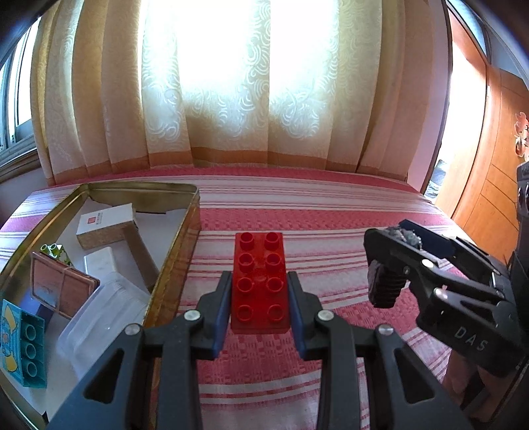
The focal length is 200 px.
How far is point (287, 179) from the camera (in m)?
0.40
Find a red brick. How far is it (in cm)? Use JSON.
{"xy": [260, 281], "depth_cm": 10.8}
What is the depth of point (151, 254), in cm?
19.1
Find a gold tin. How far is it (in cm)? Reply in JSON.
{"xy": [185, 232], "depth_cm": 17.4}
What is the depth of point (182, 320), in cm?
7.3
